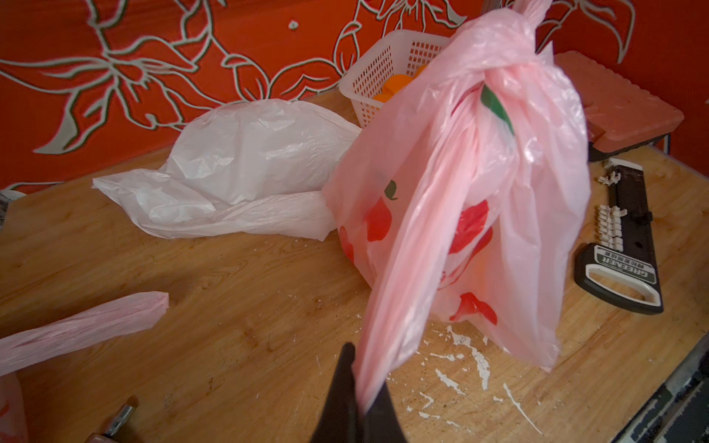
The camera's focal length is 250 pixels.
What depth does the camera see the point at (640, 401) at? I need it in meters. 0.277 meters
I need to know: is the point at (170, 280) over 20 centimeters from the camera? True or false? true
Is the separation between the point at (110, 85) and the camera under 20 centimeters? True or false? false
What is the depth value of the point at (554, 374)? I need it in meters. 0.292 meters
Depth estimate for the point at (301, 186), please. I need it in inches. 17.3 inches
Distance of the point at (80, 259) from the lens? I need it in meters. 0.379 meters
